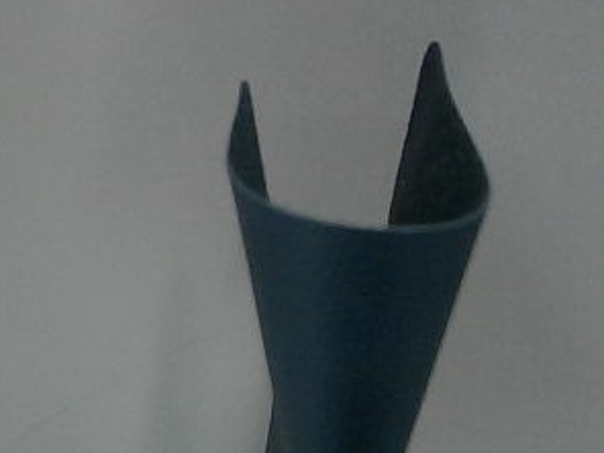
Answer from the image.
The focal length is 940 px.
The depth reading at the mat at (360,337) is 11.3 centimetres.
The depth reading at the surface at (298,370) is 11.7 centimetres.
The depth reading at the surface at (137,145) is 37.7 centimetres.
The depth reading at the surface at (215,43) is 36.5 centimetres.
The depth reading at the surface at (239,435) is 39.3 centimetres.
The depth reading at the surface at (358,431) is 11.5 centimetres.
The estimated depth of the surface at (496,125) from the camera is 35.6 centimetres.
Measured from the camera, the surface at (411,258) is 11.1 centimetres away.
